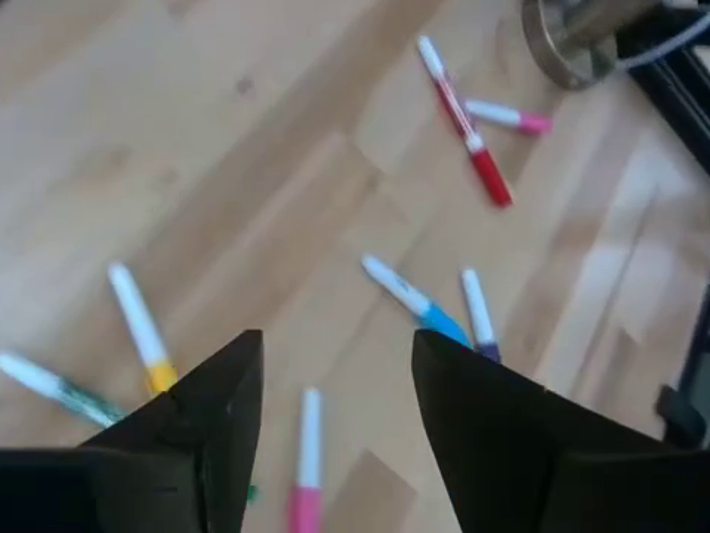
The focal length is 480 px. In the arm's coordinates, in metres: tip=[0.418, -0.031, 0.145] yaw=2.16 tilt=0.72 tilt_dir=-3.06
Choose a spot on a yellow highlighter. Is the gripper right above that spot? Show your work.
Yellow highlighter: at (163, 369)
Spot straight below the gripper: (202, 380)
Offset right in the image ≈ -0.021 m
Offset up in the image ≈ 0.004 m
Image right, in the arm's axes = (cos(yaw), sin(yaw)) = (cos(2.16), sin(2.16)) = (-0.556, 0.831)
Image up, in the arm's axes = (-sin(yaw), cos(yaw)) = (-0.831, -0.556)
Move = offset right × image right + offset up × image up = -0.021 × (-0.556, 0.831) + 0.004 × (-0.831, -0.556) = (0.008, -0.020) m
Target = tip + move = (0.418, -0.031) + (0.008, -0.020) = (0.426, -0.051) m
Distance to move = √(0.008² + (-0.020)²) = 0.022 m
Lined up (within 0.02 m)? 0.022 ≥ 0.02, so no
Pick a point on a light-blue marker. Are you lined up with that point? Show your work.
Light-blue marker: at (382, 276)
Spot straight below the gripper: (202, 380)
Offset right in the image ≈ 0.107 m
Offset up in the image ≈ 0.064 m
Image right, in the arm's axes = (cos(yaw), sin(yaw)) = (cos(2.16), sin(2.16)) = (-0.556, 0.831)
Image up, in the arm's axes = (-sin(yaw), cos(yaw)) = (-0.831, -0.556)
Move = offset right × image right + offset up × image up = 0.107 × (-0.556, 0.831) + 0.064 × (-0.831, -0.556) = (-0.113, 0.053) m
Target = tip + move = (0.418, -0.031) + (-0.113, 0.053) = (0.305, 0.022) m
Distance to move = √((-0.113)² + 0.053²) = 0.125 m
Lined up (within 0.02 m)? 0.125 ≥ 0.02, so no
